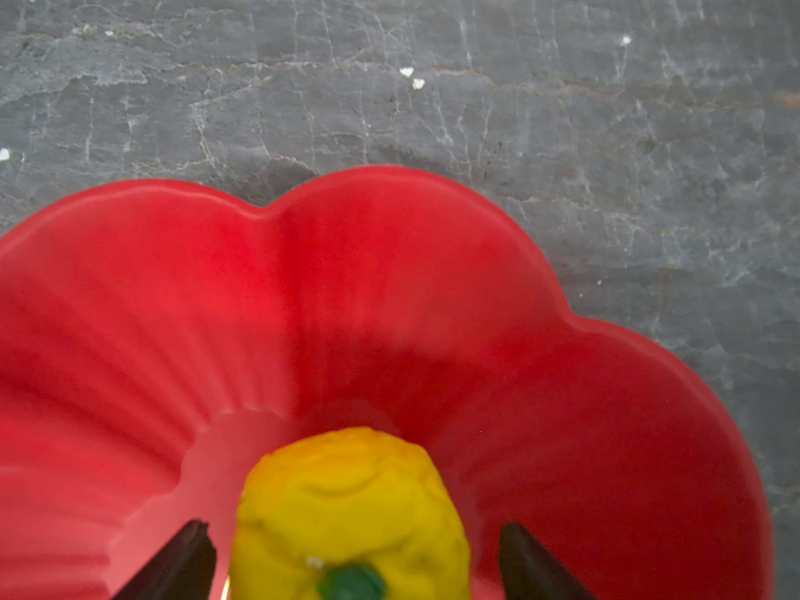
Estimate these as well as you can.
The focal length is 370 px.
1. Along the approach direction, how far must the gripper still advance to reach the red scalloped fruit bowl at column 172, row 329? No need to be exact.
39mm in the pointing direction.
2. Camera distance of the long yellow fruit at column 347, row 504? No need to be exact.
The depth is 74mm.
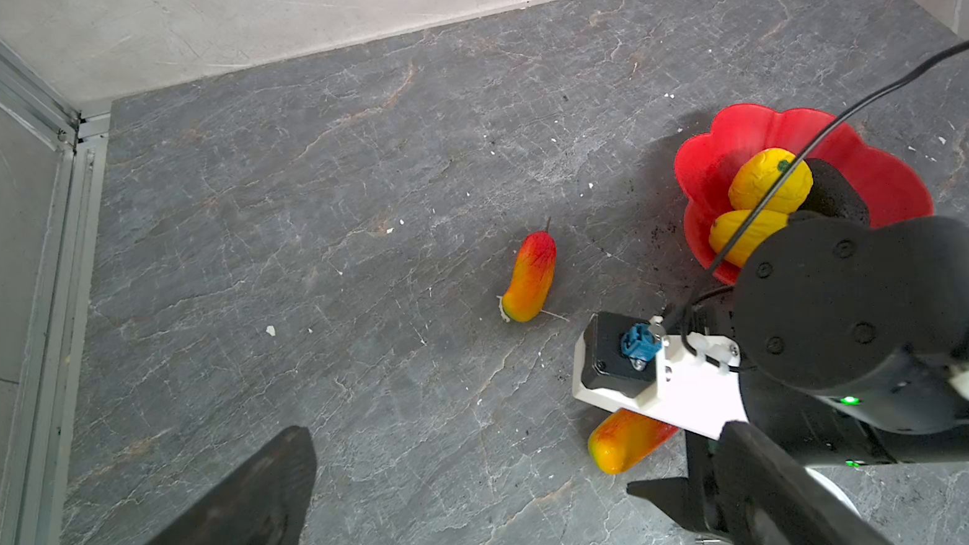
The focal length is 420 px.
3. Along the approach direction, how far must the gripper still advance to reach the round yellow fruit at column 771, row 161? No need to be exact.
318mm in the pointing direction.
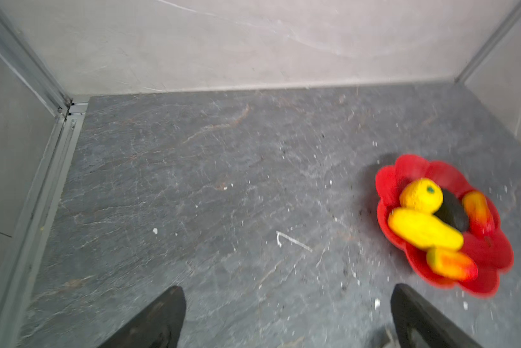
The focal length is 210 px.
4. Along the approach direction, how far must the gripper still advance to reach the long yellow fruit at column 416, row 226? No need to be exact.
241mm in the pointing direction.
